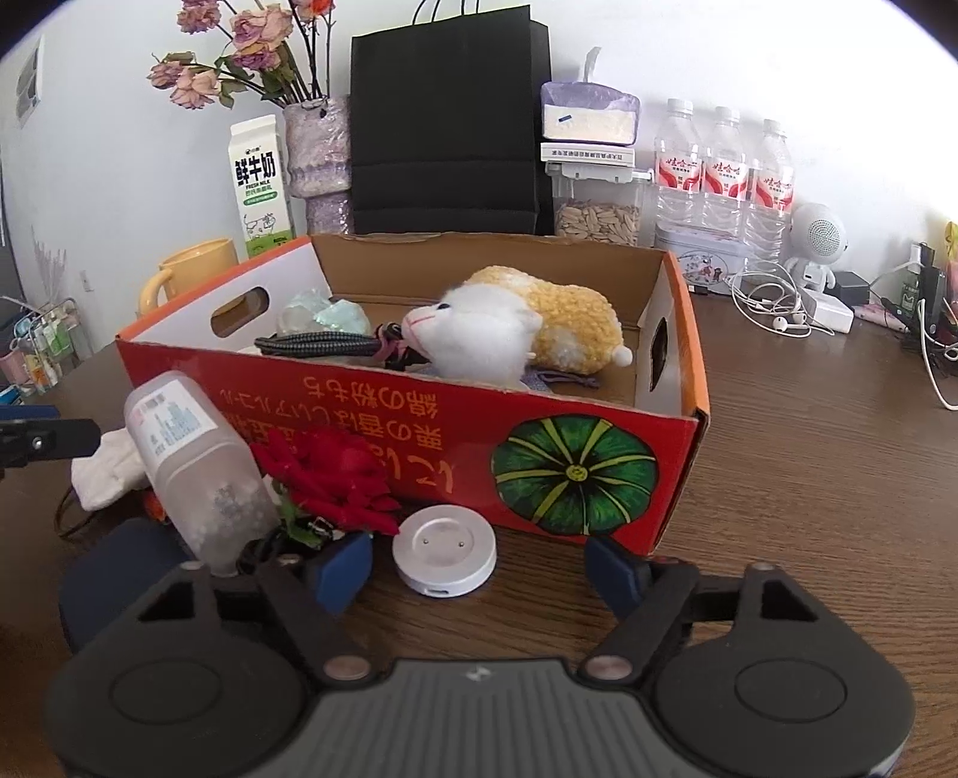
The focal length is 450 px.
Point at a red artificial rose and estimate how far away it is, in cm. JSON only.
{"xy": [336, 479], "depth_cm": 14.6}
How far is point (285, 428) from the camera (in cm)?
19.0
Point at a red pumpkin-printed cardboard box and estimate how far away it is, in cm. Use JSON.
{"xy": [575, 474], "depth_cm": 15.2}
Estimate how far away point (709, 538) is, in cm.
17.5
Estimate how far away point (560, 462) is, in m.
0.151
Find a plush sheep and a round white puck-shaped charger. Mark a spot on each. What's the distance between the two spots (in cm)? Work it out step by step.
Plush sheep: pixel (516, 325), depth ≈ 19.9 cm
Round white puck-shaped charger: pixel (446, 553), depth ≈ 16.6 cm
Gap across the image ≈ 9.9 cm
Depth gap = 19.9 − 16.6 = 3.3 cm
Distance = √(gap across the image² + depth gap²) = √(9.9² + 3.3²) = 10.4 cm
